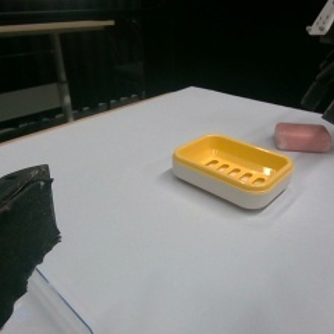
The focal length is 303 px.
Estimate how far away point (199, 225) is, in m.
0.309
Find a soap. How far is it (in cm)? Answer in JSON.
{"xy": [303, 136], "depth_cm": 44.6}
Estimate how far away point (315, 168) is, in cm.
41.3
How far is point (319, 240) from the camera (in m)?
0.290
